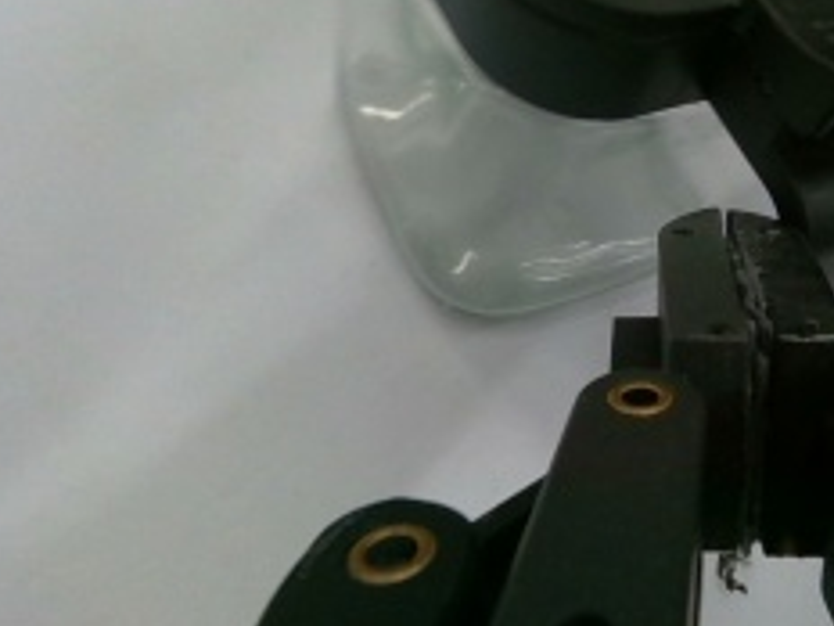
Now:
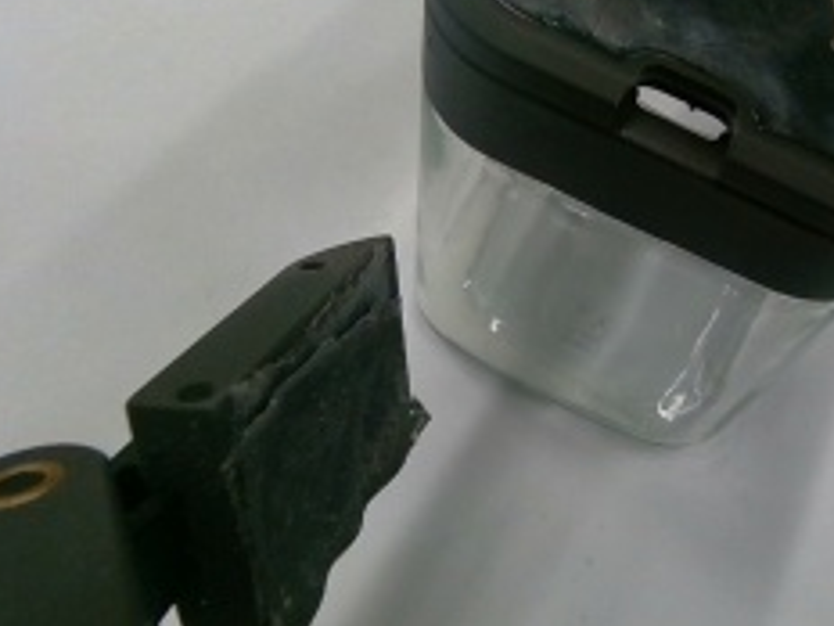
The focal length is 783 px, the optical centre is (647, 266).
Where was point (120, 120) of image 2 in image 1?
out of view
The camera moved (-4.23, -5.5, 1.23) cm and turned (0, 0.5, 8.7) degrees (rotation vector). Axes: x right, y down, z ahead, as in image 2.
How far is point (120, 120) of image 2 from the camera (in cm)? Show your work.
Match in image 1: out of view, so can't triangulate
Estimated depth: about 16.6 cm
